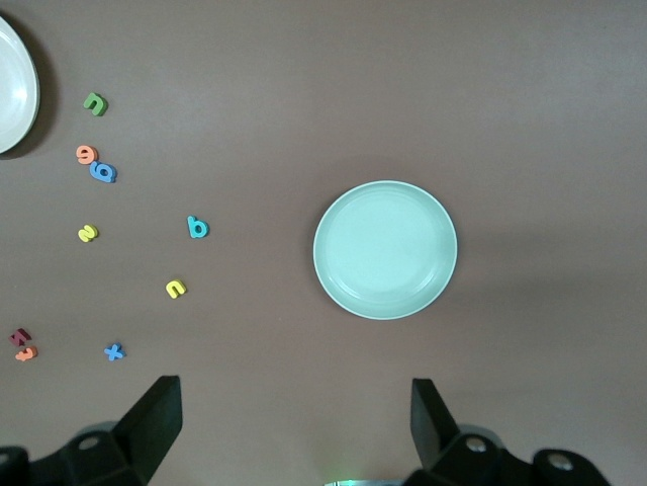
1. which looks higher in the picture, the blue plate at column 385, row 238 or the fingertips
The blue plate at column 385, row 238
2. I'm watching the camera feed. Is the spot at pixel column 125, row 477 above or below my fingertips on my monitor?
Below
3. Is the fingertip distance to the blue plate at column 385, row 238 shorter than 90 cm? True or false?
True
